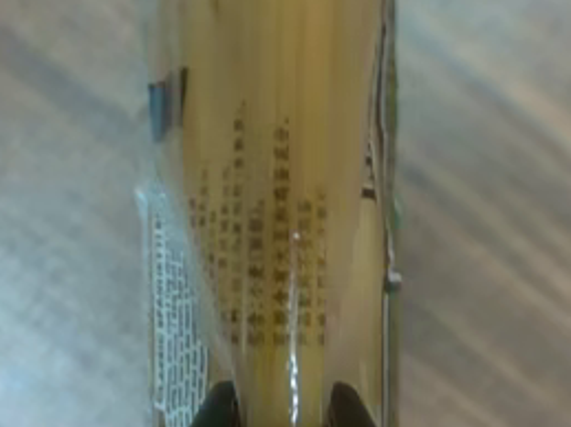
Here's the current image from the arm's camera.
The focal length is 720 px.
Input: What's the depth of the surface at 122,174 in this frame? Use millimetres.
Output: 202
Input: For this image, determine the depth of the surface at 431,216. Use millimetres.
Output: 206
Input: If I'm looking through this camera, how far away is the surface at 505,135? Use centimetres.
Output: 20.0
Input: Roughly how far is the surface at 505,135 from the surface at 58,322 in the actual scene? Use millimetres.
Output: 141
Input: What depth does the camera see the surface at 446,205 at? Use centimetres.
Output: 20.5
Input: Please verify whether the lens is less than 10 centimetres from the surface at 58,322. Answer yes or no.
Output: No
